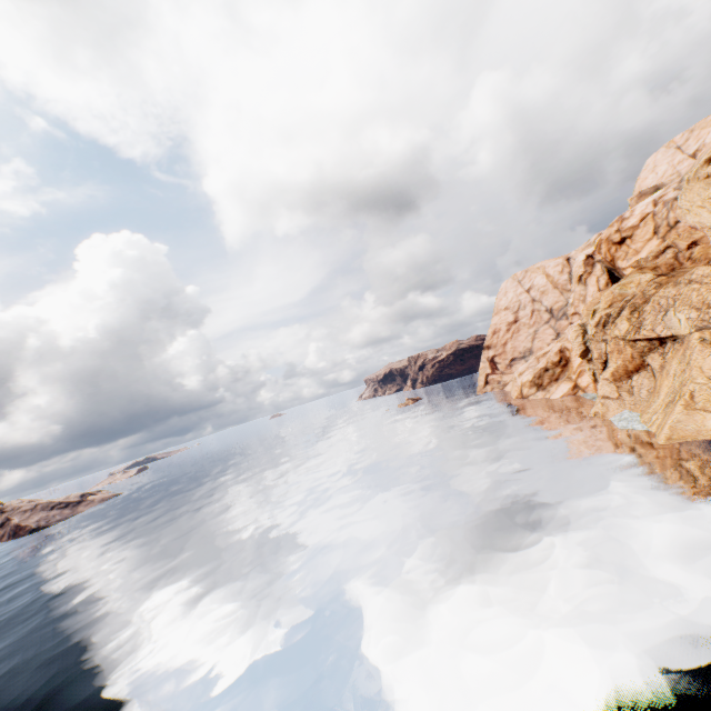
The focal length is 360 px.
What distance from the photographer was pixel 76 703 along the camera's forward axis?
21.6 meters

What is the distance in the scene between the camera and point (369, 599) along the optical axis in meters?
22.6

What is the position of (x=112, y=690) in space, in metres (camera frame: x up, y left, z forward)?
(-20.46, 14.83, 21.72)

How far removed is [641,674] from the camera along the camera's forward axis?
43.0ft

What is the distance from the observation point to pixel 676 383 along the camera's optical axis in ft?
112

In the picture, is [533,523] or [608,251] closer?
[533,523]

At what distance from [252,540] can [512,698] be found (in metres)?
31.7

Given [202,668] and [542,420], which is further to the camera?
[542,420]

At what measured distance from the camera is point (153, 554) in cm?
4528

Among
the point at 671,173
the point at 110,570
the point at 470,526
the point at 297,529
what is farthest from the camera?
the point at 671,173

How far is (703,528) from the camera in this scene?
64.0 feet

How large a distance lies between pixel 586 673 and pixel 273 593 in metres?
20.8

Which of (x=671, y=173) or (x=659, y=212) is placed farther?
(x=671, y=173)

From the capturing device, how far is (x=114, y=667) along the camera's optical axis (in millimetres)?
24047

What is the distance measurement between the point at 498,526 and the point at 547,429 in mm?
23362

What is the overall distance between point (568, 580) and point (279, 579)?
68.9ft

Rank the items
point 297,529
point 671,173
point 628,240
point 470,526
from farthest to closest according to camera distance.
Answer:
point 671,173 → point 628,240 → point 297,529 → point 470,526

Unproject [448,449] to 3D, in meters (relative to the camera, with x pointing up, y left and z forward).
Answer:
(-13.25, -13.10, 50.19)

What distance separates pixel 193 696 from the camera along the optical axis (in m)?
19.1

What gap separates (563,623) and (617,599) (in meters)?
2.90

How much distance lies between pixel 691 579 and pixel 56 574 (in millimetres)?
70092

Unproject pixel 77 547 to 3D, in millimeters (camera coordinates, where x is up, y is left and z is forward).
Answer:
(-34146, 49586, 63344)

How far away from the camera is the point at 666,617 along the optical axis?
49.3ft
